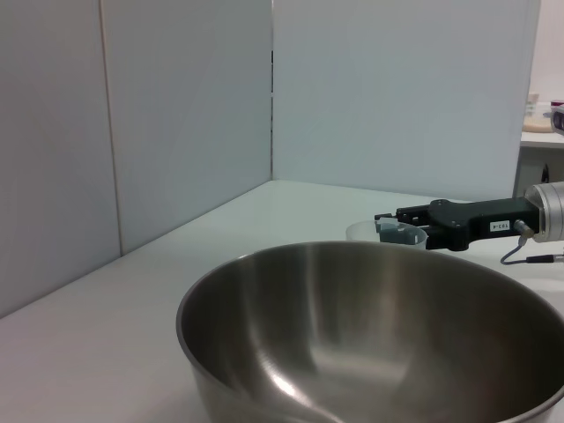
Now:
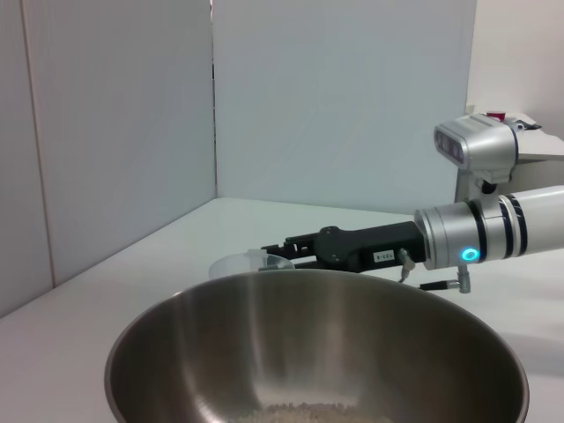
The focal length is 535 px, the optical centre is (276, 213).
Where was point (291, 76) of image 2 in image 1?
[351, 61]
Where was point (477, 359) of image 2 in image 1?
[530, 330]
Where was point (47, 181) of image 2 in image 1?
[120, 154]
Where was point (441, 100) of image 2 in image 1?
[503, 87]
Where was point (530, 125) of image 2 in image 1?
out of view
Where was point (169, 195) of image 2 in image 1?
[228, 174]
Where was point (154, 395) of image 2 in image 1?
[220, 345]
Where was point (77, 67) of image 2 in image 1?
[151, 48]
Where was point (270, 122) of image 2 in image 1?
[328, 107]
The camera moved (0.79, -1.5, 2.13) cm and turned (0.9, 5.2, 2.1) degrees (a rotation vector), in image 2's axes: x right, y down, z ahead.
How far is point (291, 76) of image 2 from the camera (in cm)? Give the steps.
Same point in image 1: (351, 61)
Lens distortion: small
With the camera's turn undone = (351, 61) rotated by (-0.9, -5.2, -2.1) degrees = (296, 70)
Shift in y = 70 - 76 = -6 px, too small to triangulate
Depth ~ 82.9 cm
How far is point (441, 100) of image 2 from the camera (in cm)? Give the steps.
Same point in image 1: (503, 87)
Lens distortion: small
With the camera's turn undone = (503, 87) rotated by (-0.9, -5.2, -2.1) degrees = (443, 93)
Shift in y = 93 - 100 = -7 px, too small to triangulate
Depth ~ 77.5 cm
